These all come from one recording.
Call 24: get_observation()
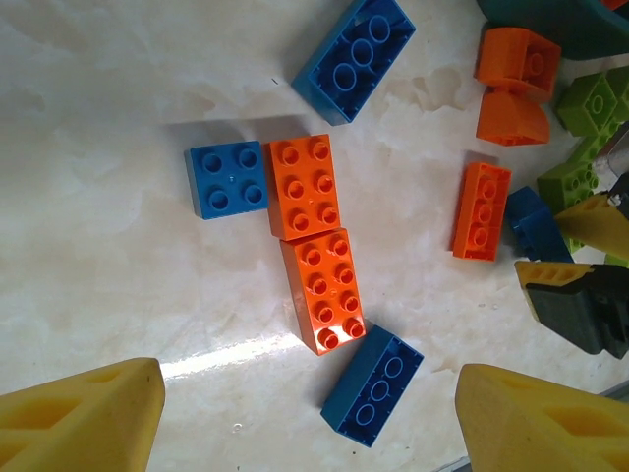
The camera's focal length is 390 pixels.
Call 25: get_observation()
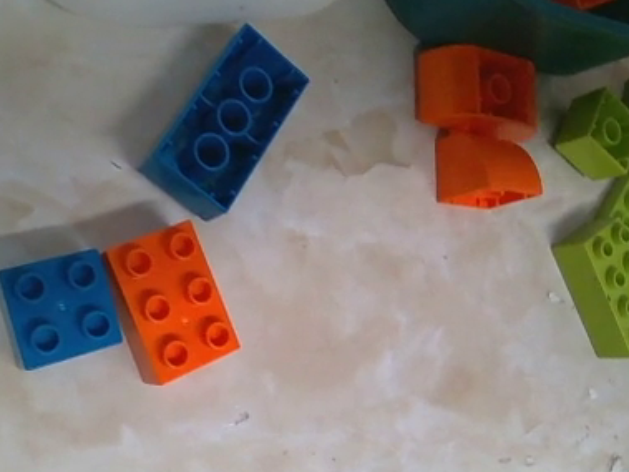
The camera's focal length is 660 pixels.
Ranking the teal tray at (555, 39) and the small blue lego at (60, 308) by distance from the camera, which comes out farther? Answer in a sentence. Between the teal tray at (555, 39) and the small blue lego at (60, 308), the greater distance from the camera belongs to the teal tray.
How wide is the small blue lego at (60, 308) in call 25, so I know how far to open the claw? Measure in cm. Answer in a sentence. The width of the small blue lego at (60, 308) in call 25 is 3.2 cm.
